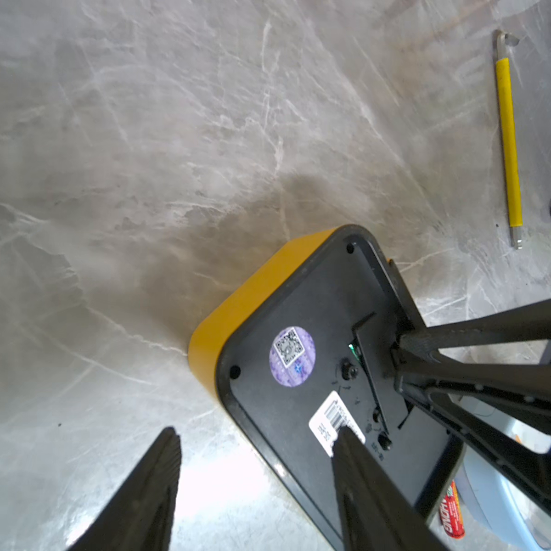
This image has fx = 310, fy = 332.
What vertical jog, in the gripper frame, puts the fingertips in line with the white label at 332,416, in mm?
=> down by 28 mm
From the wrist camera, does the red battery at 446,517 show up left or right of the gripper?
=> right
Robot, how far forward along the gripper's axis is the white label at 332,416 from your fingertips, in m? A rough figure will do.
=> 0.03 m
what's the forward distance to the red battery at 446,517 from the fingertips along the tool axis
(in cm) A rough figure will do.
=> 6 cm
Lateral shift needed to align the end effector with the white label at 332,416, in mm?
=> right by 34 mm
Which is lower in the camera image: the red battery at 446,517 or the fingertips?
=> the red battery at 446,517
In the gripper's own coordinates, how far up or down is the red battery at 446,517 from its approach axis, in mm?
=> down by 159 mm
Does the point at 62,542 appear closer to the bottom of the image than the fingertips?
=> yes
